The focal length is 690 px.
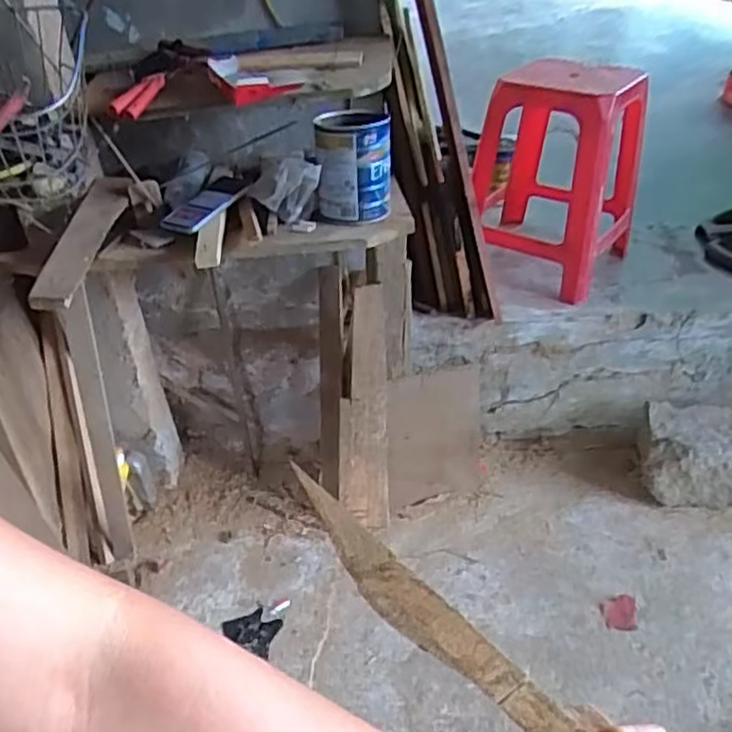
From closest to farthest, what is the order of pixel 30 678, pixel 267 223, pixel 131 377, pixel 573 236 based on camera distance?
pixel 30 678 → pixel 267 223 → pixel 131 377 → pixel 573 236

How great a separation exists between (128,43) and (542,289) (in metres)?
1.07

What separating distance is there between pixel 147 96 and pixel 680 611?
4.518ft

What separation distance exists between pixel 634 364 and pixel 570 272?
0.27 metres

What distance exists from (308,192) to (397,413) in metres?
0.58

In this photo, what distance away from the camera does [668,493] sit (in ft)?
5.27

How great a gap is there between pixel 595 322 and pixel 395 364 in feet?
1.58

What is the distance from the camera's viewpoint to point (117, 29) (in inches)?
53.05

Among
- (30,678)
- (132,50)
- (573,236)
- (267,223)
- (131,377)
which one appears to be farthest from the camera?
(573,236)

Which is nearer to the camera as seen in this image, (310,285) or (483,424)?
(310,285)

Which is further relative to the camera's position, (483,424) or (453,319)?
(483,424)

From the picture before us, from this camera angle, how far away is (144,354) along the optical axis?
59.31 inches

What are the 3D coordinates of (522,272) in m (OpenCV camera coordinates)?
(0.380, -0.229, 1.746)

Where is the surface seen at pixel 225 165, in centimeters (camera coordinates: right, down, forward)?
(-27.6, -39.1, 134.8)

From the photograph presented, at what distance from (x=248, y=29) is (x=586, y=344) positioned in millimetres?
1003

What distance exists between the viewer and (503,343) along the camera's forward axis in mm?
1644

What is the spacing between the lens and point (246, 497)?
164.6cm

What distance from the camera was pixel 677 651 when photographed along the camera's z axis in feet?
4.44

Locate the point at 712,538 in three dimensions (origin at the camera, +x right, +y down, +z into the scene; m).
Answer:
(0.741, 0.370, 1.543)

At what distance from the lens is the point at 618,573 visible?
149.4cm

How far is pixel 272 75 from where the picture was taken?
3.696 feet

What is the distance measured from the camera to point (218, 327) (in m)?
1.64
